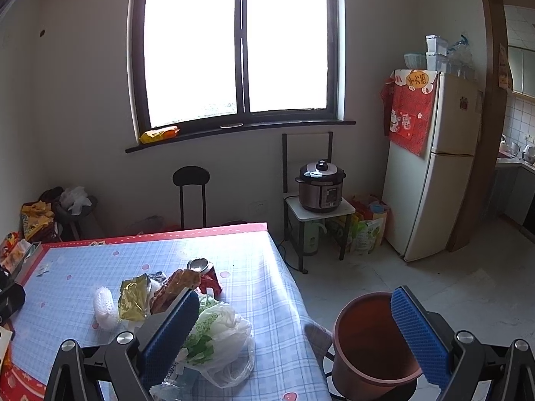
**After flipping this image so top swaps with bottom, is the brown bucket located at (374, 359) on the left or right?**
Right

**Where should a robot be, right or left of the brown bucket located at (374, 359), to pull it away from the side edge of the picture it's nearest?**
Left

